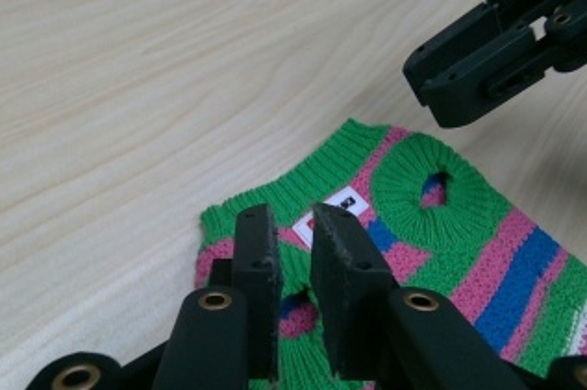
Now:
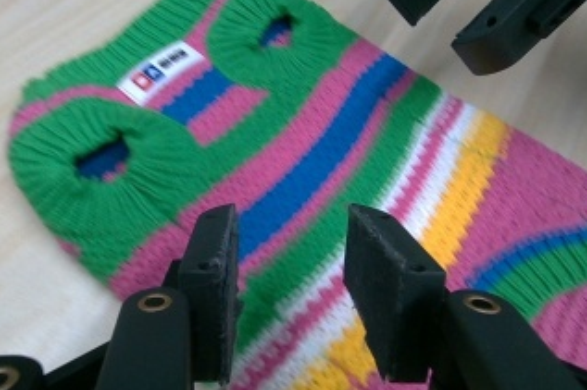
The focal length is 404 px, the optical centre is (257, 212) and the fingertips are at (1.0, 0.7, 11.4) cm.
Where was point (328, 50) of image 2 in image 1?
[486, 217]
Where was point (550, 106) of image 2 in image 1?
out of view
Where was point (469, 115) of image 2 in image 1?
out of view
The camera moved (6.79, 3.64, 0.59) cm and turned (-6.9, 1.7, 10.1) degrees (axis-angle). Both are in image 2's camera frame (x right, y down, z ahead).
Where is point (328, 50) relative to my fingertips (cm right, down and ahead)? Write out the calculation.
Same point in image 1: (486, 217)
Lens distortion: small
Without the rotation = (486, 217) rotated by (6.9, -1.7, -10.1) degrees = (466, 130)
Shift in x = 466 - 328 = 138 px
Pixels from centre = 466 - 257 = 209 px
Depth = (focal length * move right - pixels from centre * move ahead) / shift = (404 * 6.79 - 209 * 0.59) / 138 = (2743.16 - 123.31) / 138 = 2619.85 / 138 = 19.0 cm
Right of the camera = (x - centre x) * depth / focal length = (328 - 257) * 19.0 / 404 = 3.3 cm
Down from the camera = (y - centre y) * depth / focal length = (50 - 212) * 19.0 / 404 = -7.6 cm
Offset = (right, down, depth) - fingertips = (3.3, -7.6, 19.0) - (1.0, 0.7, 11.4) = (2.3, -8.3, 7.6) cm
Is that point where the fingertips would close? no
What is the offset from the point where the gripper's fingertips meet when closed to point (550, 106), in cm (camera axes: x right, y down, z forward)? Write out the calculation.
Same point in image 1: out of view, so can't triangulate
Depth by eye ~ 19.6 cm
Right of the camera ~ 14.4 cm
Down from the camera ~ -5.3 cm
Offset = (right, down, depth) - fingertips = (14.4, -5.3, 19.6) - (1.0, 0.7, 11.4) = (13.4, -6.0, 8.2) cm
Is that point where the fingertips would close? no
